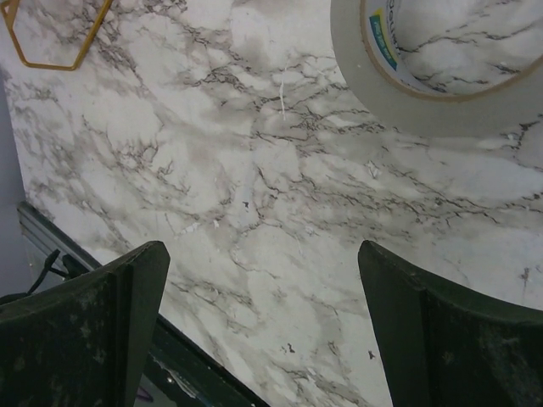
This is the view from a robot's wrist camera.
Q: Which side of the fingers is the tape roll on, and how far over (centimetres)? A rough figure will do.
A: Right by 5 cm.
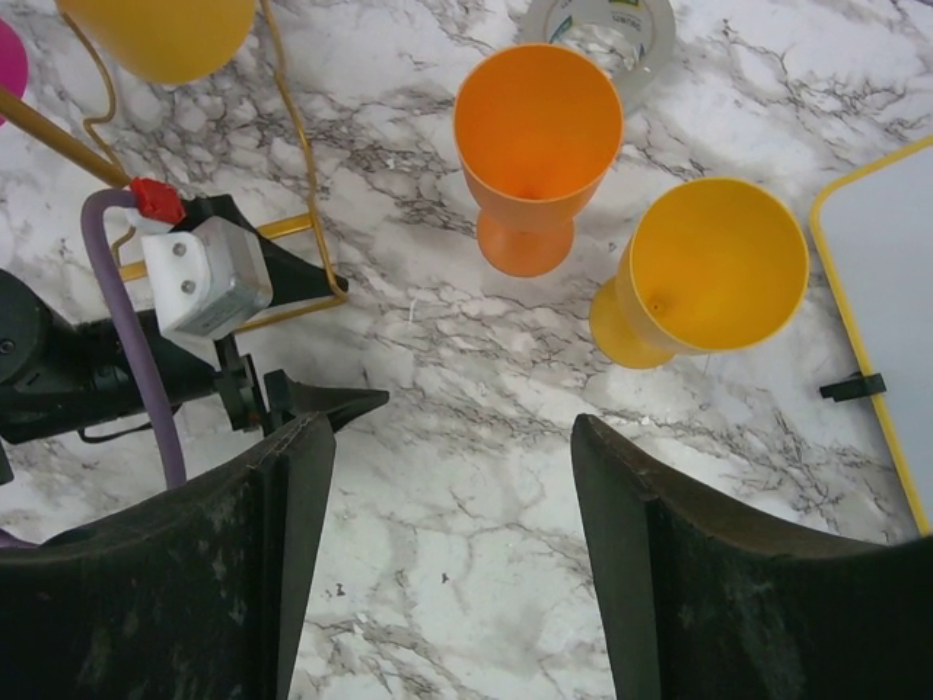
Q: Which side of the fingers is the tape roll on, and how far over (centimetres)? A rough figure will do.
A: Right by 14 cm.
